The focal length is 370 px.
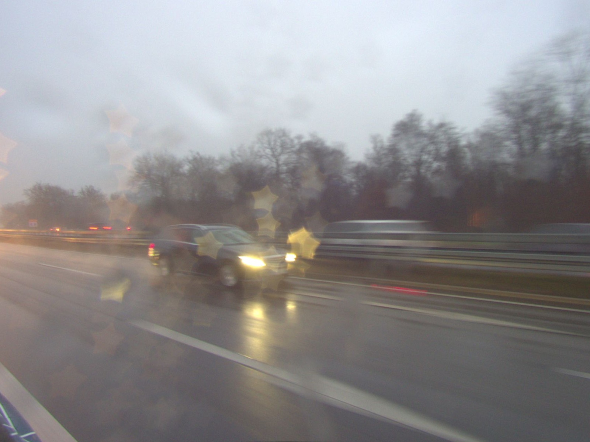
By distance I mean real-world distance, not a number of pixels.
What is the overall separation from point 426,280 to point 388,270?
121cm

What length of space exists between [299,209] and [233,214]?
1466cm

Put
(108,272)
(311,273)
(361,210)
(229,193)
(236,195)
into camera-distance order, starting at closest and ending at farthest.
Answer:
(311,273) → (108,272) → (361,210) → (236,195) → (229,193)

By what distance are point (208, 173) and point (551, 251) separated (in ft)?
178

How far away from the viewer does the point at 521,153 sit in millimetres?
29394

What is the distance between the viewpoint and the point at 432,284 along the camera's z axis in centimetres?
875

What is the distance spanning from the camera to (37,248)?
27135 mm

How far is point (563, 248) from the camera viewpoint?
25.6ft

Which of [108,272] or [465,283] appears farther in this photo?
[108,272]

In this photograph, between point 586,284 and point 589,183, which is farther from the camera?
point 589,183

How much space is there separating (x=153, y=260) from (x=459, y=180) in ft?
102

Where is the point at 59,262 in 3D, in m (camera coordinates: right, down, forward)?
(-10.22, 1.74, 15.79)

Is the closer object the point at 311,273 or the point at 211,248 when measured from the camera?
the point at 211,248

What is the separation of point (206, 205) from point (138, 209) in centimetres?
1651

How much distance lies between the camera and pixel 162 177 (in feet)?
224

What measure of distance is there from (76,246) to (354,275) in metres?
23.4

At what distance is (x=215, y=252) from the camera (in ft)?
32.6

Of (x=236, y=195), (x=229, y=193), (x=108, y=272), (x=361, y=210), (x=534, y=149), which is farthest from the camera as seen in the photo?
(x=229, y=193)

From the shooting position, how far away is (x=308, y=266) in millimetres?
11208

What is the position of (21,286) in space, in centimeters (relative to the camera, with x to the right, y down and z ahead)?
(-712, 164, 946)

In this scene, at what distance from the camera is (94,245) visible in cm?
2577

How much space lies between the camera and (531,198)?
29130 mm

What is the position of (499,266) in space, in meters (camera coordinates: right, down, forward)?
(4.75, 1.04, 8.61)
